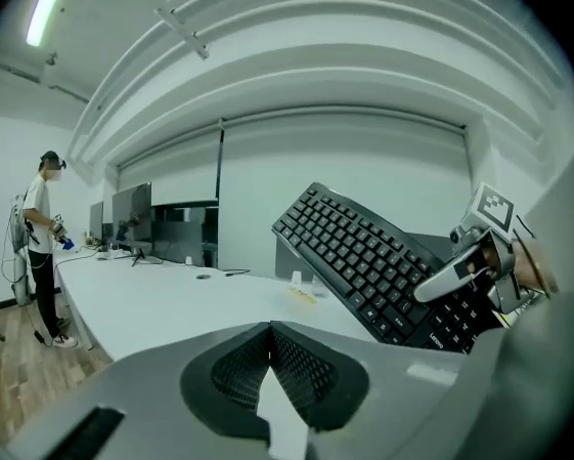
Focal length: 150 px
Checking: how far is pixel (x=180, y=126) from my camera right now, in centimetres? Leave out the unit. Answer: 100.5
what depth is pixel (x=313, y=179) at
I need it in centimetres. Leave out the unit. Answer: 90.9
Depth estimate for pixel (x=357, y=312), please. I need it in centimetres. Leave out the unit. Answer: 18.3
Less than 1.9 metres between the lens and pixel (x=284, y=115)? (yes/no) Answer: yes
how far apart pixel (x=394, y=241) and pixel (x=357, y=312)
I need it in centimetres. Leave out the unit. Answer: 11.5
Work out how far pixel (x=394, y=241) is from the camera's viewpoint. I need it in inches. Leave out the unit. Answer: 8.1
